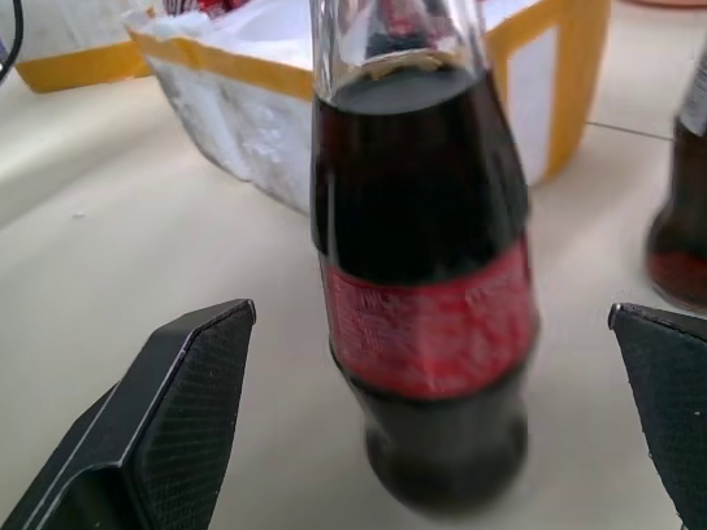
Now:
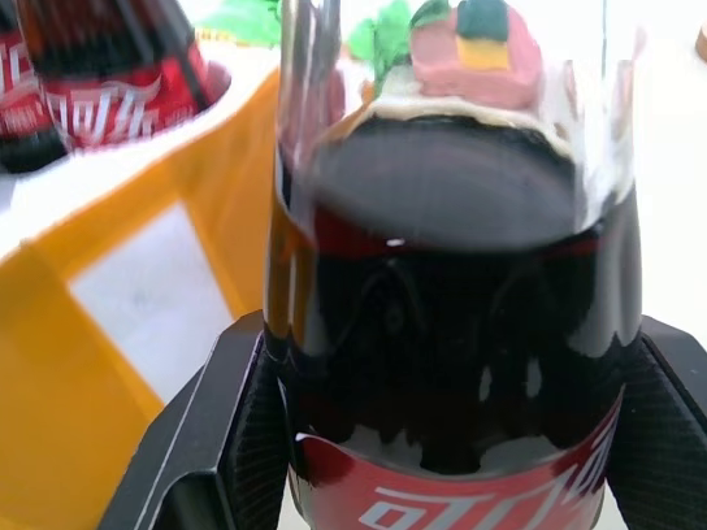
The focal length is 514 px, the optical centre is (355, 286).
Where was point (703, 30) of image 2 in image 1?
out of view
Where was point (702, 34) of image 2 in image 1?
out of view
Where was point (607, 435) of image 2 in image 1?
on the gripper
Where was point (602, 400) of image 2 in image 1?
on the gripper
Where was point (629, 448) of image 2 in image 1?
on the gripper
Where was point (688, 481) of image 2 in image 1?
on the gripper
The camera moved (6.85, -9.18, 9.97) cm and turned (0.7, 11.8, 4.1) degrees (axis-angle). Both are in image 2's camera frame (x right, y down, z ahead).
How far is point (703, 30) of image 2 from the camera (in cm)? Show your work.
Same point in image 1: out of view, so can't triangulate
Depth ≈ 38.4 cm
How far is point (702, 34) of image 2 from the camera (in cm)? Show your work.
Same point in image 1: out of view, so can't triangulate
Depth ≈ 38.3 cm
